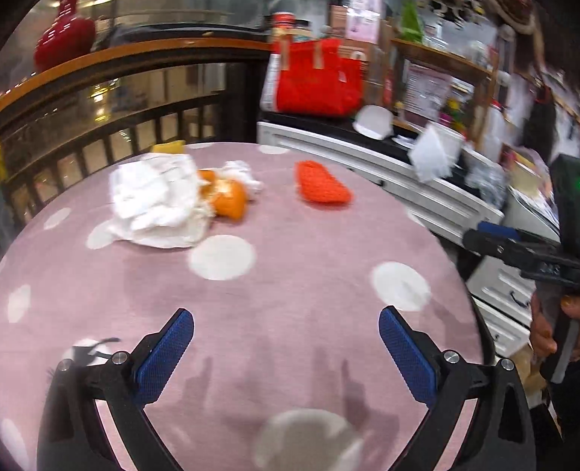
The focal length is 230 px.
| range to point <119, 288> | 19 centimetres |
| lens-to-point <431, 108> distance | 55 centimetres |
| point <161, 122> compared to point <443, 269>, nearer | point <443, 269> |
